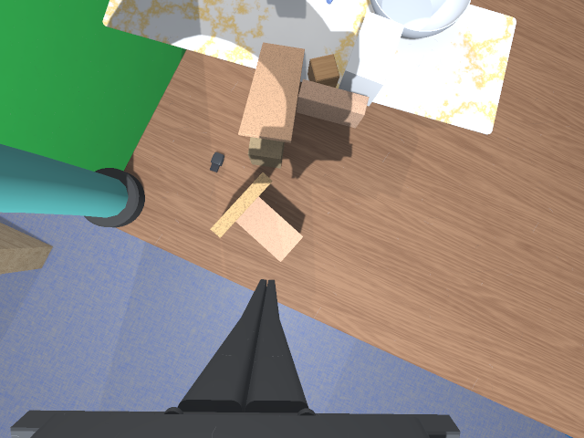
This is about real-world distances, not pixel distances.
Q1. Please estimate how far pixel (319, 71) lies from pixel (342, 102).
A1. Around 6.1 cm.

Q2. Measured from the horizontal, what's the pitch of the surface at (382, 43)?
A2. Around 0 deg.

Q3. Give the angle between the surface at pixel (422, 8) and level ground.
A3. Around 0 deg.

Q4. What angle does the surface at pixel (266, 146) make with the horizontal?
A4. Around 0 deg.

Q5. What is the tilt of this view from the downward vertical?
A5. Around 4 deg.

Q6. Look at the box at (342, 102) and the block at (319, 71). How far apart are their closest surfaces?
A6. Around 0.6 cm.

